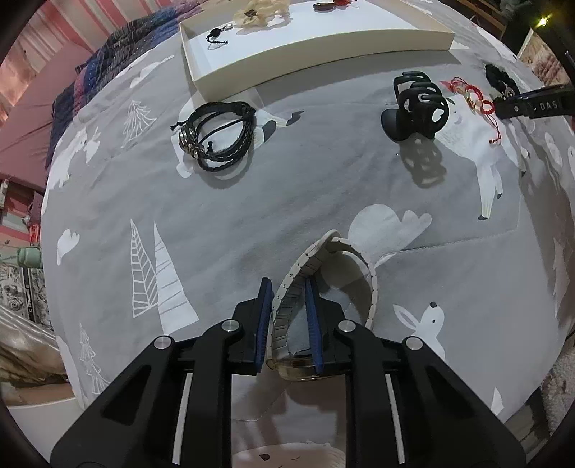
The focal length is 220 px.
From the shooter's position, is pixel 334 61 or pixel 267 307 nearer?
pixel 267 307

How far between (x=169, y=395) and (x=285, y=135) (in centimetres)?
16.5

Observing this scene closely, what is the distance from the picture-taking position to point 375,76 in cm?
16.0

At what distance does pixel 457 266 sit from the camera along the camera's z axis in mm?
117

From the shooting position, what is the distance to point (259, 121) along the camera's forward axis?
16.1 centimetres

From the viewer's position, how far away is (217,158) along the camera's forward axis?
14.7 cm

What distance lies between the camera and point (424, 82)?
106 millimetres

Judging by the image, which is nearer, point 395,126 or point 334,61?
point 395,126

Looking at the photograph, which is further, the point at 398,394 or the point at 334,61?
the point at 334,61

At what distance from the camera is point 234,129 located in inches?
6.40

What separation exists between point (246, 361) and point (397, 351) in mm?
53

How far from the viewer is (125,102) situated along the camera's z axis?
0.21 m

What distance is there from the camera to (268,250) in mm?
137

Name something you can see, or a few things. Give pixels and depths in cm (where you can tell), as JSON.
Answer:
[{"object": "grey quilted bedspread", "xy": [222, 202], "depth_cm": 14.9}, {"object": "white link-band wristwatch", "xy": [359, 262]}]

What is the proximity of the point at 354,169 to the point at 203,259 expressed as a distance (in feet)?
0.39

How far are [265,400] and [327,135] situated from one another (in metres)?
0.19

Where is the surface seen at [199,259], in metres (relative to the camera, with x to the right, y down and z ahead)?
(-0.059, 0.020, 0.142)

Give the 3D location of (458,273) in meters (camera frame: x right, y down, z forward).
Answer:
(0.116, 0.030, 0.116)
